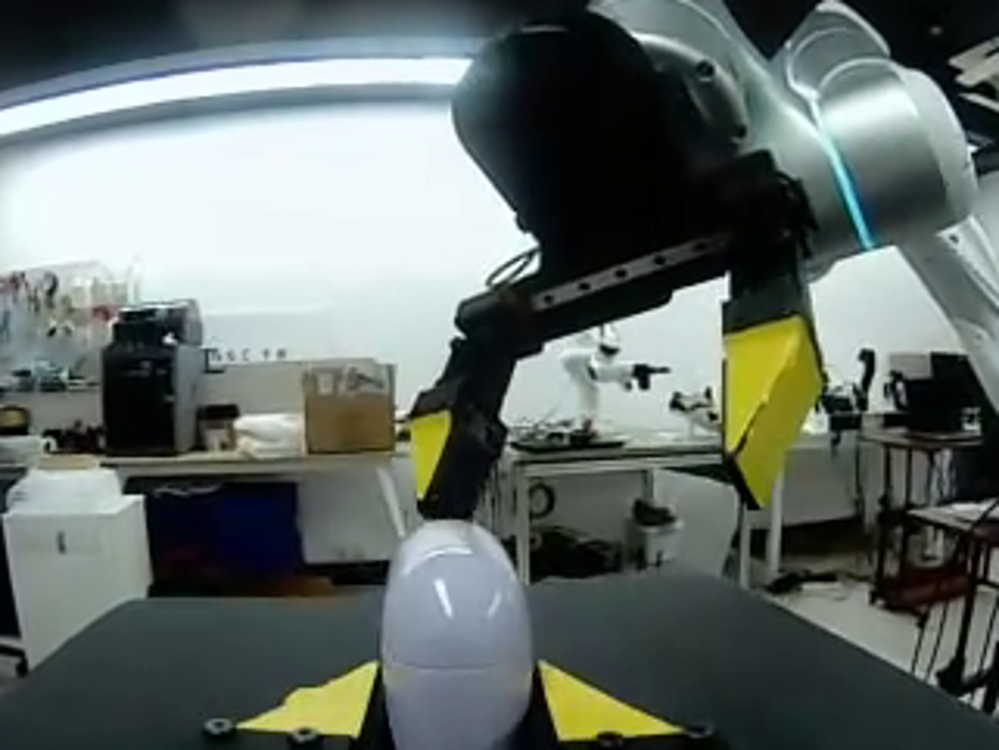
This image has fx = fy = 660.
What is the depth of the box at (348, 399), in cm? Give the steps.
Physical size ≈ 34.2 cm
Edges: (348, 362), (348, 452)
Size in the image = 452 − 362 = 90 px
Depth = focal length × physical size ÷ size in the image = 660 × 34.2 ÷ 90 = 250.8 cm
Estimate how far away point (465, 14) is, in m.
2.955
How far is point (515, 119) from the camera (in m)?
0.196
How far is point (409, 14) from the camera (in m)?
2.930
